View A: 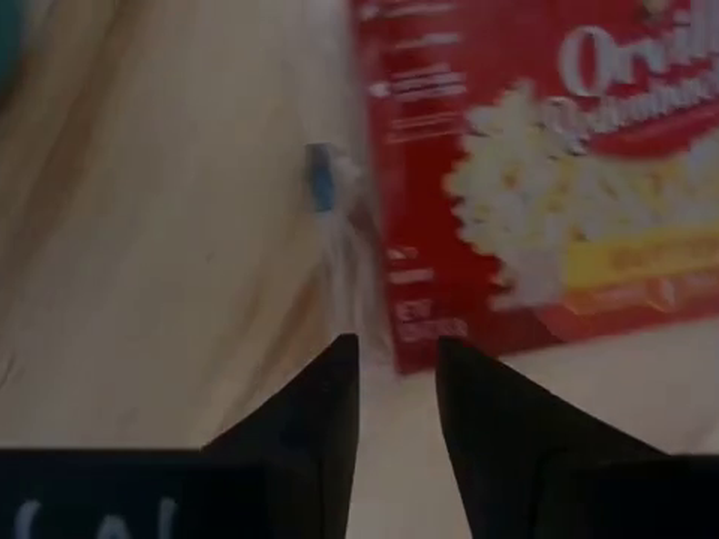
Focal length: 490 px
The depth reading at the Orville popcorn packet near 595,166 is 12.9 centimeters.
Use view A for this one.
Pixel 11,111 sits 11.4 centimeters from the camera.
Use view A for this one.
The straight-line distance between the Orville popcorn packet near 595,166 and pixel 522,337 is 5.0 centimeters.
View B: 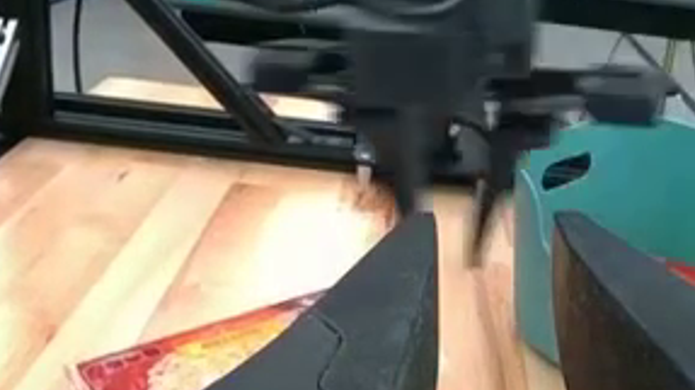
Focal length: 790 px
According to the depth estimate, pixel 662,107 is 31.1 centimeters from the camera.
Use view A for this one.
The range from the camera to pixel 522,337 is 13.5 centimeters.
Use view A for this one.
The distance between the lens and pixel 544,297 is 13.4 centimeters.
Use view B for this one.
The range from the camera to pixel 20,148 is 71.3 centimeters.
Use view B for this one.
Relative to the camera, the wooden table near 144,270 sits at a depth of 55.6 centimeters.
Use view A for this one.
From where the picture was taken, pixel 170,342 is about 12.6 centimeters away.
